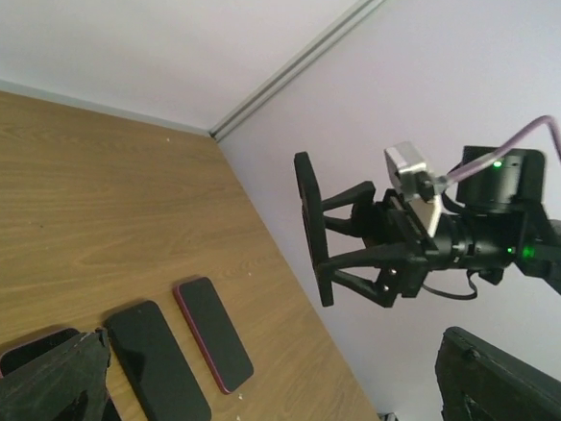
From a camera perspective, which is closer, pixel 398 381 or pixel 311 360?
pixel 311 360

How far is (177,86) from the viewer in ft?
2.183

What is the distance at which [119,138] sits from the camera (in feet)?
1.816

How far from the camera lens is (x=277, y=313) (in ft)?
2.095

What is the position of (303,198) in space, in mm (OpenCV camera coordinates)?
(19, -10, 319)

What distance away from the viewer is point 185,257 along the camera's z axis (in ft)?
1.725

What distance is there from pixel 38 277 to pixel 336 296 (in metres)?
0.600

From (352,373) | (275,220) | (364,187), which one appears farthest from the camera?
(275,220)

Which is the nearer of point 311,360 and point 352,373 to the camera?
point 311,360

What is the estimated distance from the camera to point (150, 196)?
53.7 centimetres

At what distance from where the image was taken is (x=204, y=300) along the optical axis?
0.492 metres

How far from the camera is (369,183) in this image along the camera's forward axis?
401 millimetres

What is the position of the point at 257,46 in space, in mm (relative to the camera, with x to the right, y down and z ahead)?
(-42, -302, 697)

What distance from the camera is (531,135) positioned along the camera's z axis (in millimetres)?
667

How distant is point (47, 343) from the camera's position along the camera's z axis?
0.300m

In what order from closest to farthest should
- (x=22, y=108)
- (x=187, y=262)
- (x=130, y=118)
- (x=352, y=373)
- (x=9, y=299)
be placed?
(x=9, y=299) < (x=22, y=108) < (x=187, y=262) < (x=130, y=118) < (x=352, y=373)

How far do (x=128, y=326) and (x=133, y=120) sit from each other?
1.203ft

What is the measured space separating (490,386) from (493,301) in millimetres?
734

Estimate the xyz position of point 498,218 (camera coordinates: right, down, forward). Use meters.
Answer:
(0.219, 0.008, 0.383)

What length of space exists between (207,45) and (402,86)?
38.2 centimetres

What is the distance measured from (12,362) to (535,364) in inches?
31.30

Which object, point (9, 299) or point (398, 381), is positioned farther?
point (398, 381)

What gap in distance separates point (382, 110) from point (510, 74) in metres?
0.223
